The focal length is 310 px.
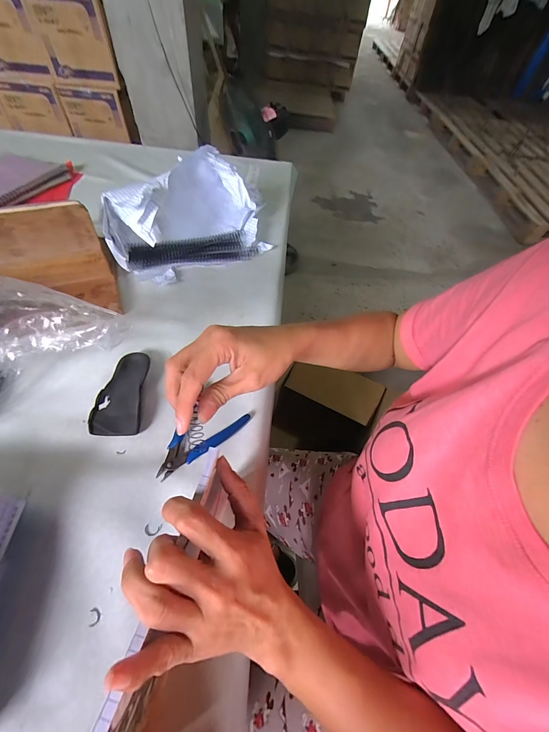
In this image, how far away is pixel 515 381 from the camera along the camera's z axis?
19.9cm

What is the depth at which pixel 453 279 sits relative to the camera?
5.852 ft

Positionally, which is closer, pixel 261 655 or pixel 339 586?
pixel 261 655

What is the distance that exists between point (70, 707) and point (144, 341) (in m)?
0.380

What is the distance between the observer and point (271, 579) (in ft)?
0.722

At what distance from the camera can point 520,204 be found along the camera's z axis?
6.855ft

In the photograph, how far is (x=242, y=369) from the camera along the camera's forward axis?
0.258 meters

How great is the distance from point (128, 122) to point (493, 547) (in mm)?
1767

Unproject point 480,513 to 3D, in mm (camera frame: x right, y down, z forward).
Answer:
(133, 95, 201)

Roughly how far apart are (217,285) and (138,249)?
0.172m

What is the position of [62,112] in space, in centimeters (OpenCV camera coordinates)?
(-91.6, -109.6, 134.3)

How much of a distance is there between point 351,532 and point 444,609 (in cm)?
19.4

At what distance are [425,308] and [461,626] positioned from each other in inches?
10.43

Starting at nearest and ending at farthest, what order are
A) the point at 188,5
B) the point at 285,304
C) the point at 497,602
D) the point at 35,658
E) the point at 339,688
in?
the point at 497,602 → the point at 339,688 → the point at 35,658 → the point at 188,5 → the point at 285,304

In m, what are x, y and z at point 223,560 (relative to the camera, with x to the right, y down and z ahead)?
(-0.032, 0.122, 0.194)

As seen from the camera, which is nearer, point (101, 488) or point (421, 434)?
point (421, 434)

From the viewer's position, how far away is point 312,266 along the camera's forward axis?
1882 millimetres

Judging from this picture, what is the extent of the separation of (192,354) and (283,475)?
357 mm

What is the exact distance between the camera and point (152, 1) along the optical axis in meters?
0.953

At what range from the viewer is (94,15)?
1.091 m

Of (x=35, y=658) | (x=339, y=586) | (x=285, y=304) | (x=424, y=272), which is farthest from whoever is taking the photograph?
(x=424, y=272)

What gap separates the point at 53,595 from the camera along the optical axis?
0.947 feet

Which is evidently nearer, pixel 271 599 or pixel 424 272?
pixel 271 599
